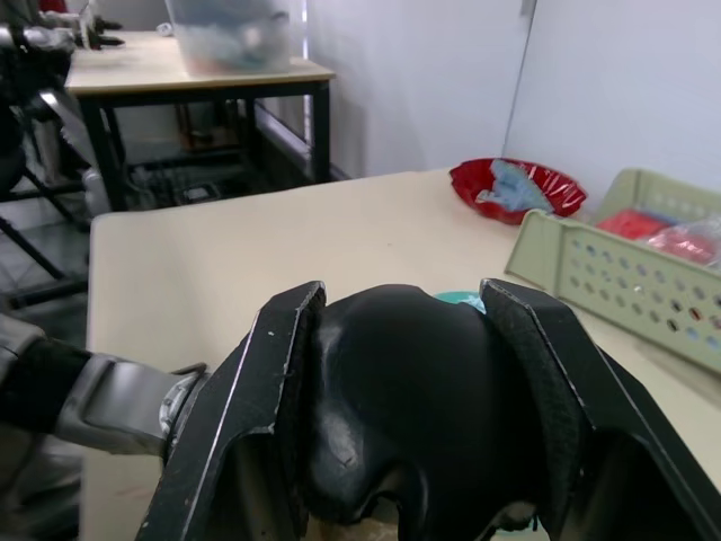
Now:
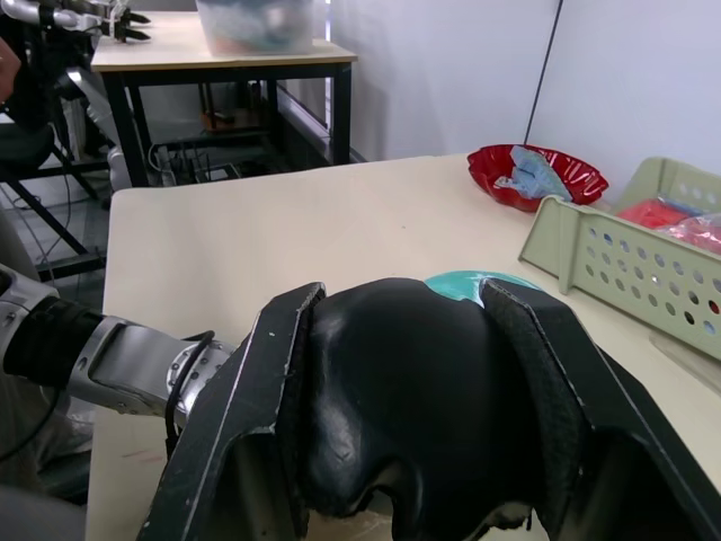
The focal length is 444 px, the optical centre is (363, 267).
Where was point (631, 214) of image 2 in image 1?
[610, 225]
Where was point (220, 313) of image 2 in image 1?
[209, 343]
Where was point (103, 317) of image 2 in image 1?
[90, 354]
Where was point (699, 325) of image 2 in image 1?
[682, 332]
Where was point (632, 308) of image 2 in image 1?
[617, 317]
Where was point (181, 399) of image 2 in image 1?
[176, 435]
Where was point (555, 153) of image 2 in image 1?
[534, 166]
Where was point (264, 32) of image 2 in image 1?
[241, 51]
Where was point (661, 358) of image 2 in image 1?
[648, 366]
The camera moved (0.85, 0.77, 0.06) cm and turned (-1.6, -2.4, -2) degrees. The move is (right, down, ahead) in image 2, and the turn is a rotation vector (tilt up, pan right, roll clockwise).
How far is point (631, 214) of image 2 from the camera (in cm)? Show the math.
Match in image 1: (610, 225)
Lens distortion: small
Corrected for the turn = (610, 225) rotated by (1.6, 2.4, 2) degrees = (637, 220)
Parallax in x = 637 - 631 = 6 px, too small to triangulate
Depth by eye ≈ 61.0 cm
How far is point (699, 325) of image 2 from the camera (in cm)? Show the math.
Match in image 1: (682, 332)
Lens distortion: small
Corrected for the turn = (682, 332) rotated by (1.6, 2.4, 2) degrees = (707, 333)
Parallax in x = 707 - 699 = 8 px, too small to triangulate
Depth by eye ≈ 43.6 cm
